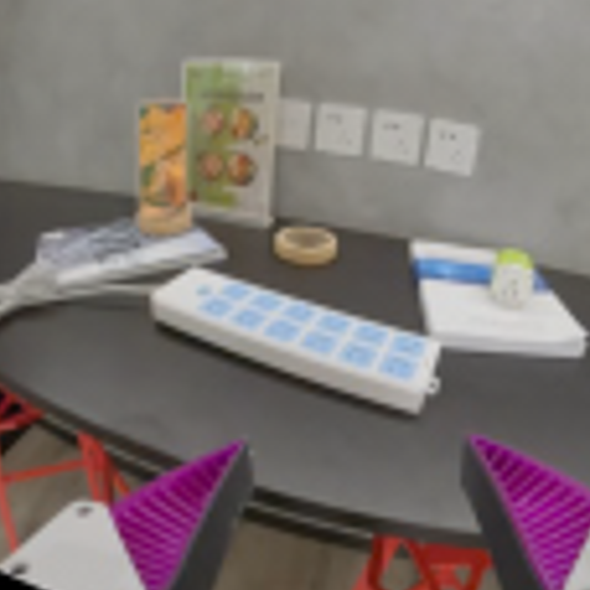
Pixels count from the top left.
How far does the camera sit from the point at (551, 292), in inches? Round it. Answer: 25 in.
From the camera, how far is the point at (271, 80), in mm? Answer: 742 mm.
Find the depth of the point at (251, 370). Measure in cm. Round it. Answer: 48 cm.
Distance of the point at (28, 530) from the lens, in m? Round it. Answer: 1.18 m.
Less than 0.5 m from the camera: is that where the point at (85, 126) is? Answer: No.
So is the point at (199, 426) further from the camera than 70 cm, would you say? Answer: No.
